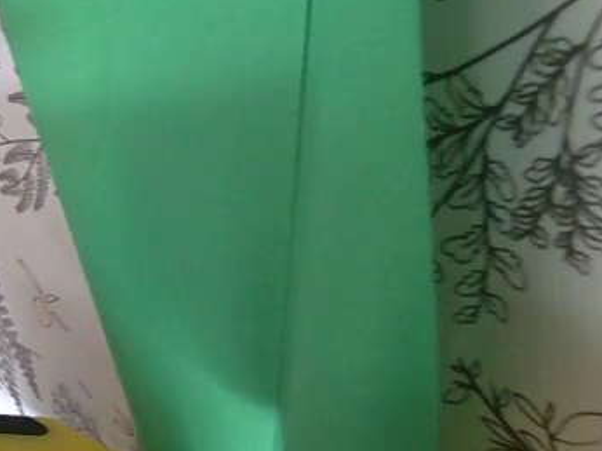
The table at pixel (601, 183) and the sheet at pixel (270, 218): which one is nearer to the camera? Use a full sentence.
Of the sheet at pixel (270, 218) and the table at pixel (601, 183), the one nearer the lens is the table.
